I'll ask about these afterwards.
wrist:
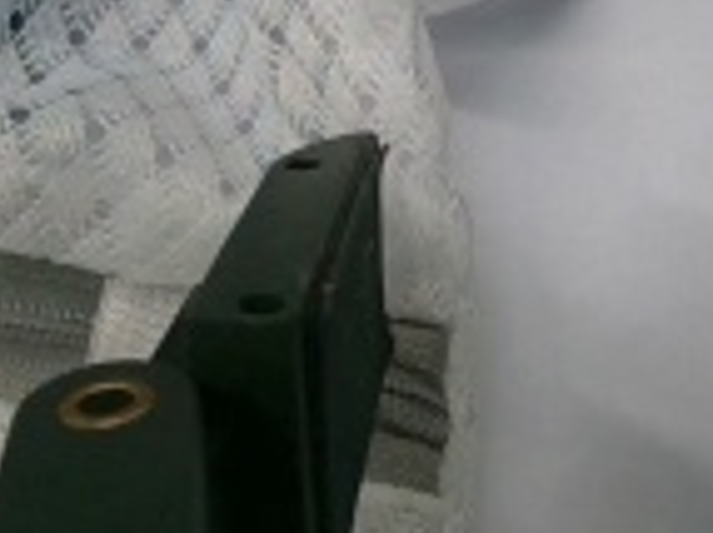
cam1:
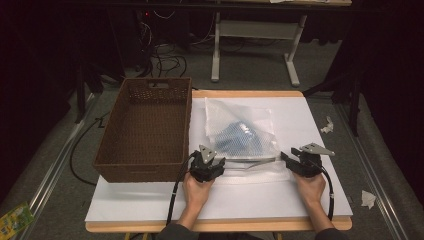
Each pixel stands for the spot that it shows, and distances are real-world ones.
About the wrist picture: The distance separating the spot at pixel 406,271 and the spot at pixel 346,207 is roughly 2.2 centimeters.
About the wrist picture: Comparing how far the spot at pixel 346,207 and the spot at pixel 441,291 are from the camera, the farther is the spot at pixel 441,291.
